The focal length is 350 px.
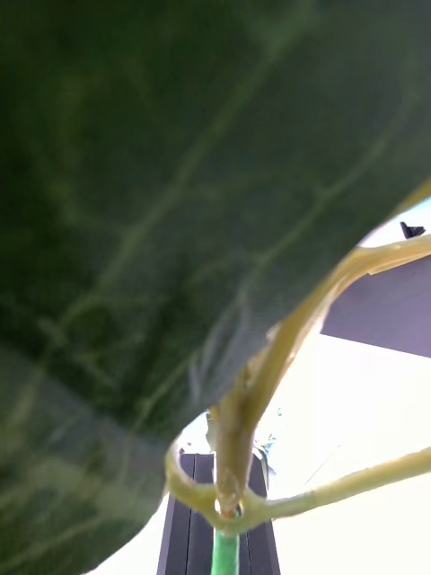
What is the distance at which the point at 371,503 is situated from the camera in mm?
439

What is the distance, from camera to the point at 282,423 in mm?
642

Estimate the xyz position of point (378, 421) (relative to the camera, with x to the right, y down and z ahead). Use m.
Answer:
(0.256, 0.203, 0.535)

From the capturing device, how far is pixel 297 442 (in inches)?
23.07

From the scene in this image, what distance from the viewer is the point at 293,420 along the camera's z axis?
634mm

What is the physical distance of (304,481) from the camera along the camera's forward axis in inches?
19.30

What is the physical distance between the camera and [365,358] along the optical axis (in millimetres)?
671

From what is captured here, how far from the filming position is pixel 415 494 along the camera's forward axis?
1.372 feet

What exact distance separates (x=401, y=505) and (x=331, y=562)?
0.107 meters

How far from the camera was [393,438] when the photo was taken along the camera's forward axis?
0.496m

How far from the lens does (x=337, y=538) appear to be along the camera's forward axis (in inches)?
16.84

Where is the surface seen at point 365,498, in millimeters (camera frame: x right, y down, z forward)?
(198, 269, 449)

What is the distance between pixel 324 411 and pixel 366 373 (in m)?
0.110

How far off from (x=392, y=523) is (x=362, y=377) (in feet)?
0.856

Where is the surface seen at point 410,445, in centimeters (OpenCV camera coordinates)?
(27.1, 21.3, 47.4)

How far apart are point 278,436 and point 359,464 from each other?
0.156m

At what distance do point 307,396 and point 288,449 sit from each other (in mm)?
117
